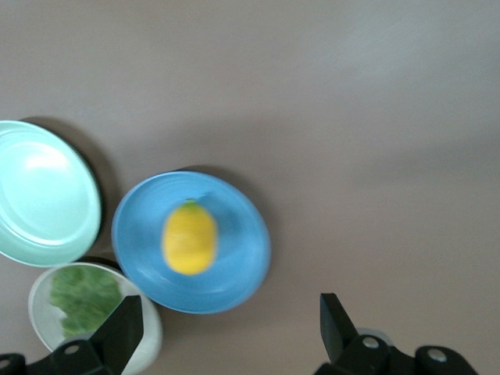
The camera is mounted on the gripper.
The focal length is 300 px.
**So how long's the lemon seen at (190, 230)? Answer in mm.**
About 90 millimetres.

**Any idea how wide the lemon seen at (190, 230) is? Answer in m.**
Roughly 0.063 metres.

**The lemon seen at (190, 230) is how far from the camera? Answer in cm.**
35.1 centimetres from the camera.

